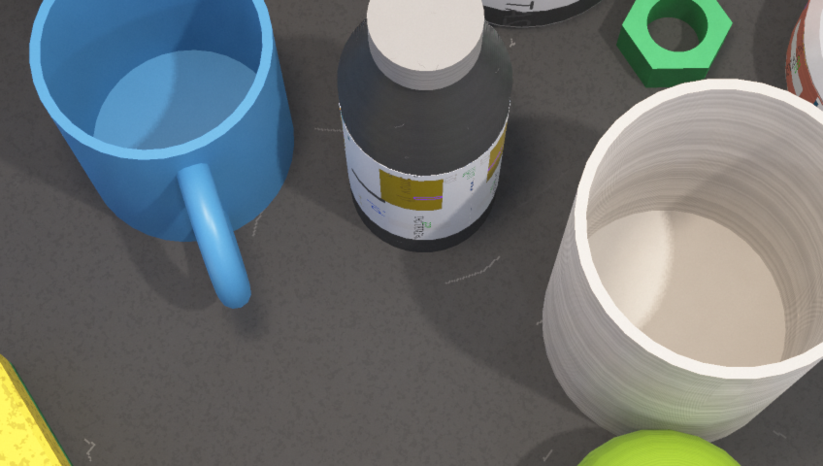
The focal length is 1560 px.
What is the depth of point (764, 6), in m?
0.54
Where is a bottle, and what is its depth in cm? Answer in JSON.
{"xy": [424, 119], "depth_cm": 41.8}
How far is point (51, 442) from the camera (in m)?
0.48
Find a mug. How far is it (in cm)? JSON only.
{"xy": [168, 101], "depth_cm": 52.9}
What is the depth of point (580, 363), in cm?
45.9
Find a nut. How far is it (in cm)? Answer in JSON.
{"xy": [662, 60], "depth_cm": 51.9}
